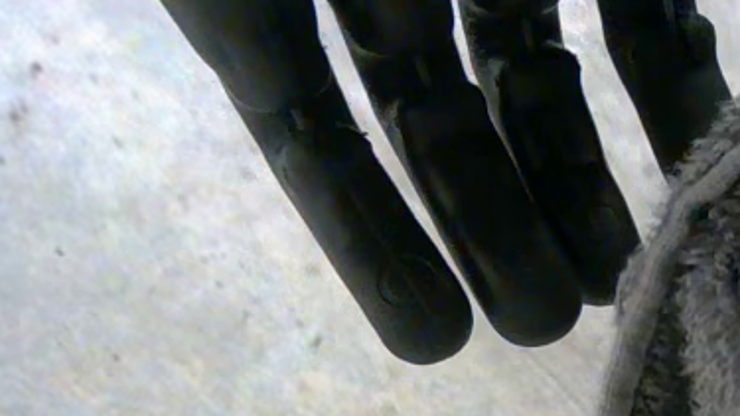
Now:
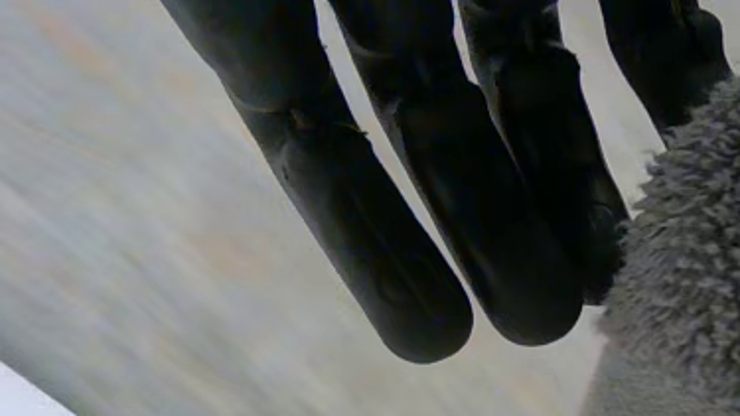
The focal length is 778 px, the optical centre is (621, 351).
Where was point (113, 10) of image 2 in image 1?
[39, 397]
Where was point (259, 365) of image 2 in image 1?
out of view
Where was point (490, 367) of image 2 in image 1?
out of view
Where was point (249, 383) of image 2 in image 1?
out of view
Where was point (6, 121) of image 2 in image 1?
out of view
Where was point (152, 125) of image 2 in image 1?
out of view
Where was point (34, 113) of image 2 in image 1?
out of view
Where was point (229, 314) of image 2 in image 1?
out of view
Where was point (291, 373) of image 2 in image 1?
out of view
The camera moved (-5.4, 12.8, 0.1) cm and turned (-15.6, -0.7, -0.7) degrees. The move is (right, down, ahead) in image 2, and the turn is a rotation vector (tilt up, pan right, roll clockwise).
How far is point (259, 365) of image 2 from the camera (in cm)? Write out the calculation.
Match in image 1: out of view, so can't triangulate
Depth ≈ 65.0 cm
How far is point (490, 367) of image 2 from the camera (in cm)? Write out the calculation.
Match in image 1: out of view, so can't triangulate
Depth ≈ 70.3 cm
